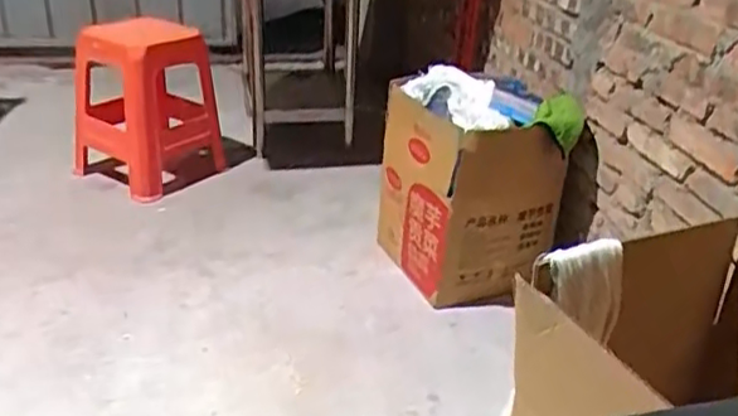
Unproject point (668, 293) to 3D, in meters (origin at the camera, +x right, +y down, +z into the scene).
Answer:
(0.472, 0.134, 1.152)

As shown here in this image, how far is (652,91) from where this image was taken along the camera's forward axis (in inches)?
60.14

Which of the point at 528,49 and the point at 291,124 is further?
the point at 291,124

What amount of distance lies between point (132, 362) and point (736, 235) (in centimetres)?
121.1

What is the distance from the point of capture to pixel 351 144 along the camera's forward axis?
2758 millimetres

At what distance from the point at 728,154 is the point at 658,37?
0.321 meters

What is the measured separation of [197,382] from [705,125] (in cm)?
112.6

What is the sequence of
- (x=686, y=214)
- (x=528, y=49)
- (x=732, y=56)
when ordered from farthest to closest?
(x=528, y=49)
(x=686, y=214)
(x=732, y=56)

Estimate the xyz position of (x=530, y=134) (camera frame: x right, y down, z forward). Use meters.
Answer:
(0.369, -0.168, 1.665)

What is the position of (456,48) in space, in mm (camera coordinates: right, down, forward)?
(325, -592, 2711)

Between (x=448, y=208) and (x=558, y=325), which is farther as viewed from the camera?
(x=448, y=208)

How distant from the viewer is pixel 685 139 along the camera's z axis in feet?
4.751

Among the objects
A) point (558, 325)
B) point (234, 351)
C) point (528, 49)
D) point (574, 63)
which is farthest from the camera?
point (528, 49)

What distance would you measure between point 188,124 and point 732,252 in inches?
65.46

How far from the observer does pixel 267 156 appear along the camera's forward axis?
2418mm

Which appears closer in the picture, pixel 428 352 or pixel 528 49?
pixel 428 352

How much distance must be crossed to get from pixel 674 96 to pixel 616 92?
7.87 inches

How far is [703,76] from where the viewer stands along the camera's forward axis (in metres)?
1.369

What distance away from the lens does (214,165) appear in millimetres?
2435

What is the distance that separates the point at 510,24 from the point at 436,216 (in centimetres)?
75.3

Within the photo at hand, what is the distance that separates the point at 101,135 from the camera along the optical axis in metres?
2.312

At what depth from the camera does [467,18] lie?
2598 mm

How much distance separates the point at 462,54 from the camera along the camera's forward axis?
8.918 feet
